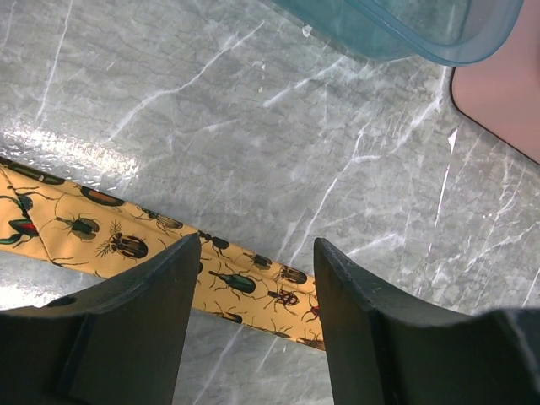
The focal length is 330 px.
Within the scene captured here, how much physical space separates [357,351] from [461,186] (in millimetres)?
300

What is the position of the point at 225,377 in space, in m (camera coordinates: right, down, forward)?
(-0.029, 0.117, 0.221)

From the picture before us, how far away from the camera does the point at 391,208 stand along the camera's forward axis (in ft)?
0.92

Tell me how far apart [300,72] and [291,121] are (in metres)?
0.04

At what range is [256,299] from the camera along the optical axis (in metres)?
0.22

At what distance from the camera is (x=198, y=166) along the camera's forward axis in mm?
209

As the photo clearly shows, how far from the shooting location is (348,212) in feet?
0.86

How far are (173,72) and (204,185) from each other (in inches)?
2.80

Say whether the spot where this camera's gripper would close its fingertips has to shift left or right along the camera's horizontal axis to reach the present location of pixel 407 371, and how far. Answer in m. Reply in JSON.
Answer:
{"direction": "right", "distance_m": 0.030}

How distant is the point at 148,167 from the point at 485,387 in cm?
19.1

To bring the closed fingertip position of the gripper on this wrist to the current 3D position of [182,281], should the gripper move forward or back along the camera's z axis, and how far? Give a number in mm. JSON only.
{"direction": "back", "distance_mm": 29}

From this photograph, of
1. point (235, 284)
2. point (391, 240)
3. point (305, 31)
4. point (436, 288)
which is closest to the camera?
point (235, 284)

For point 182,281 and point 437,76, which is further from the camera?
point 437,76

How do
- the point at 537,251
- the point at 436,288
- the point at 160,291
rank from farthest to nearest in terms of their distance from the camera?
1. the point at 537,251
2. the point at 436,288
3. the point at 160,291

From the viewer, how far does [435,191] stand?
304mm

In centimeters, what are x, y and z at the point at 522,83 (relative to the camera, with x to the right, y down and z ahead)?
(19.3, -9.2, 24.8)

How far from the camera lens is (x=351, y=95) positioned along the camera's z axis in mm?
259

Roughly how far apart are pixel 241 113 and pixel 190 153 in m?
0.04

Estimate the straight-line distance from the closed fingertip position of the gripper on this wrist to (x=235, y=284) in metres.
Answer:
0.08

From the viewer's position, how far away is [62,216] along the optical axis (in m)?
0.17

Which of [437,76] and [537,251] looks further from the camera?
[537,251]

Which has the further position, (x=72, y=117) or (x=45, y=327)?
(x=72, y=117)

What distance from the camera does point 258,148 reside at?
0.23m

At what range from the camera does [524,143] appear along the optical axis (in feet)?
1.09

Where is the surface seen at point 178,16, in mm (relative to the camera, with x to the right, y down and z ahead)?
(-56, -116, 201)

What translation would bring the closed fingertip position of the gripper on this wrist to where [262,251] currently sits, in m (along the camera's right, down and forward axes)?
(0.002, 0.015, 0.081)

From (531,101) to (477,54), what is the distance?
0.10 m
